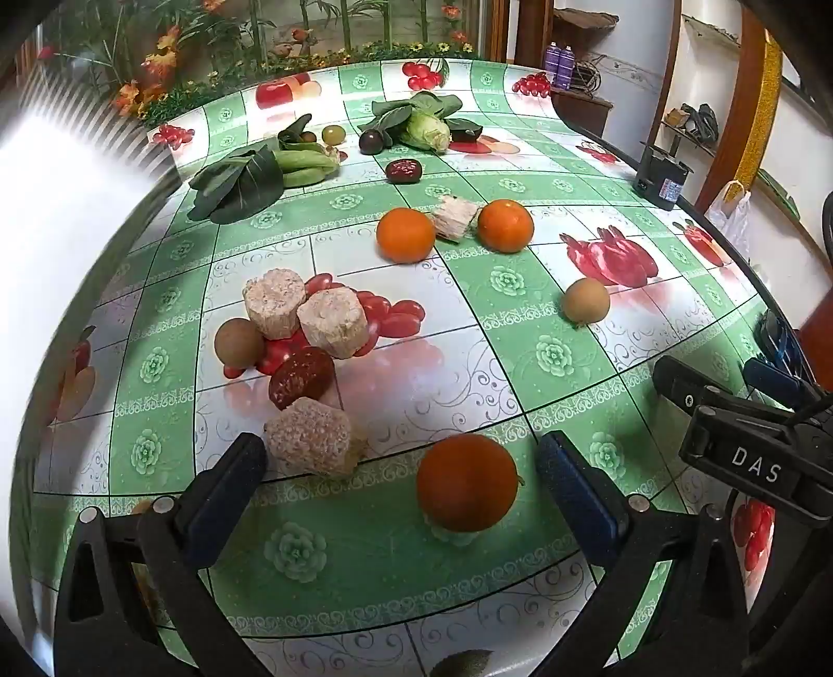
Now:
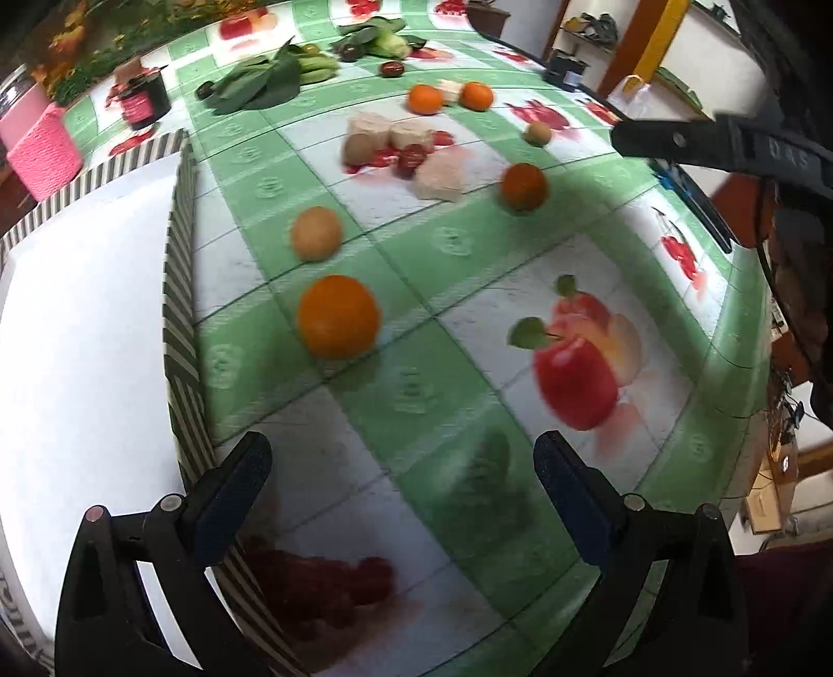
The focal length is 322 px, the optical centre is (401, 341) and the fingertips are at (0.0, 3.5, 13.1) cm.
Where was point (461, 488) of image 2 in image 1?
out of view
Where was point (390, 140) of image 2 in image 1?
[297, 325]
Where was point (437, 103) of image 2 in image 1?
[423, 242]
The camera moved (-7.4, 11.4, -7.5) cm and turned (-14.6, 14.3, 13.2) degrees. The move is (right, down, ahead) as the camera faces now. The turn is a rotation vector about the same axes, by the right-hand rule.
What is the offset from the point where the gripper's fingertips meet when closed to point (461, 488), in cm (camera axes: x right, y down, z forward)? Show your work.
Same point in image 1: out of view, so can't triangulate
Depth ≈ 12.2 cm
Right of the camera ≈ 2.5 cm
Down from the camera ≈ 6.1 cm
Offset = (right, down, depth) − fingertips = (2.5, 6.1, 12.2) − (0.0, 3.5, 13.1) = (2.5, 2.6, -0.9) cm
Between the fingers? no
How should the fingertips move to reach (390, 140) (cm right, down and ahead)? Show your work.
Same point in image 1: (297, 325)
Lens distortion: large, but it has little effect on this depth
With the camera's turn undone = (297, 325) rotated by (14.6, -14.3, -13.2) degrees = (181, 272)
Shift in x = 181 − 390 = -209 px
Pixels from centre = 181 − 401 = -220 px
Depth = (focal length × move right − pixels from centre × move ahead) / shift = (322 × (-7.4) − (-220) × (-7.5)) / (-209) = (-2382.8 − 1650) / (-209) = -4032.8 / (-209) = 19.3 cm
Right of the camera ≈ -0.7 cm
Down from the camera ≈ -14.1 cm
Offset = (right, down, depth) − fingertips = (-0.7, -14.1, 19.3) − (0.0, 3.5, 13.1) = (-0.7, -17.6, 6.2) cm
Between the fingers? no
